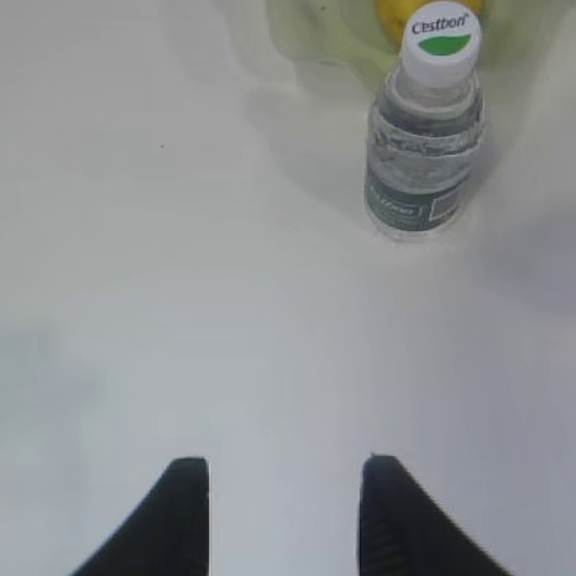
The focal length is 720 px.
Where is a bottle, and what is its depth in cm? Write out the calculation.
Pixel: (426, 116)
Opposite edges: (368, 119), (482, 123)
Size in the image = sqrt((482 - 368)**2 + (123 - 119)**2) = 114 px
True size ~ 5.5 cm
Depth = focal length * true size / size in the image = 720 * 5.5 / 114 = 34.7 cm
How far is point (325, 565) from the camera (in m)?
0.415
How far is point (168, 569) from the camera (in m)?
0.083
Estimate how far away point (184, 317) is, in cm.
46.5
